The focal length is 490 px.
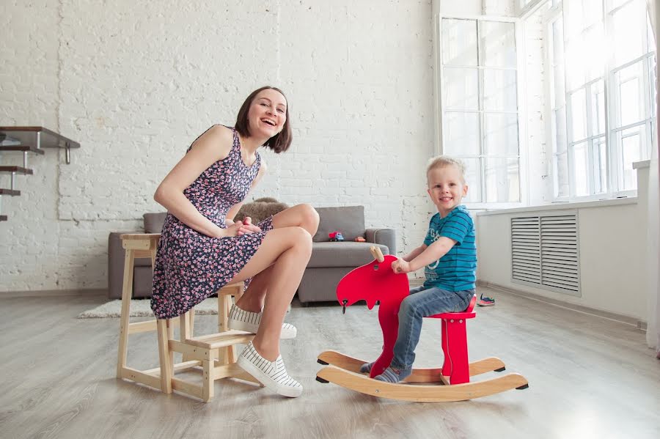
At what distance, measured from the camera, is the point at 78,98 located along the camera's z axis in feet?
14.9

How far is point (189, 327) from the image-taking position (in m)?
1.80

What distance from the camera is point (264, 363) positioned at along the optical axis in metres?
1.55

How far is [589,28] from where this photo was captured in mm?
3719

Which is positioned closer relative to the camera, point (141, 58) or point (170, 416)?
point (170, 416)

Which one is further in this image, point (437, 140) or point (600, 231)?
point (437, 140)

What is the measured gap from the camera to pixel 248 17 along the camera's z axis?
4.74 meters

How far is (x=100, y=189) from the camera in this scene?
452cm

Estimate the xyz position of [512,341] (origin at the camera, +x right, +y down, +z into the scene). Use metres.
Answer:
(0.87, 0.59, 2.36)

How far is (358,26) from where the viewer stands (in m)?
4.90

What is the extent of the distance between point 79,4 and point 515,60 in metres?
4.03

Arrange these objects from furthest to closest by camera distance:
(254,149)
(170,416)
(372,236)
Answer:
(372,236) → (254,149) → (170,416)

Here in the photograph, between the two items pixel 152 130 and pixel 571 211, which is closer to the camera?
pixel 571 211

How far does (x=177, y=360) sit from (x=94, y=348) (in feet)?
1.66

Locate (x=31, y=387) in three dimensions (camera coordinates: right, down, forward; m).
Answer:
(-1.05, 0.59, 1.73)

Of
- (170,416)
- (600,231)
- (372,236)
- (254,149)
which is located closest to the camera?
(170,416)

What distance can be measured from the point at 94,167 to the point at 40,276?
3.59 ft

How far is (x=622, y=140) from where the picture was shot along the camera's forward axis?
3367mm

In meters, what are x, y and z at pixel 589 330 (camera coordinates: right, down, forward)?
(1.36, 0.58, 2.58)

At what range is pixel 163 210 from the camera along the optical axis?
4715mm

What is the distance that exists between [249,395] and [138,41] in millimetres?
4037

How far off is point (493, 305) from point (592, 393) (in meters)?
1.87

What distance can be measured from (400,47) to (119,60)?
2.70 metres
